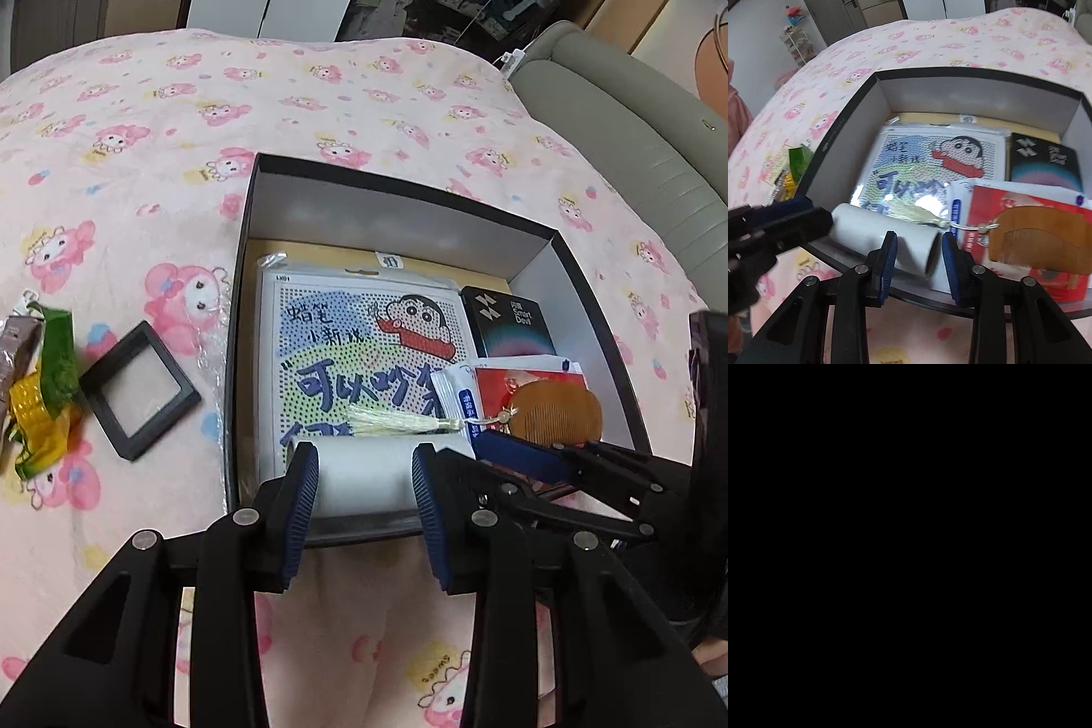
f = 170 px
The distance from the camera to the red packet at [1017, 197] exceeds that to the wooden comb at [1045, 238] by 2 cm.
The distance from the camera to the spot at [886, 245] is 10 cm.
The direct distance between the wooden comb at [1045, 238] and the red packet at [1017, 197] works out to 4 cm.
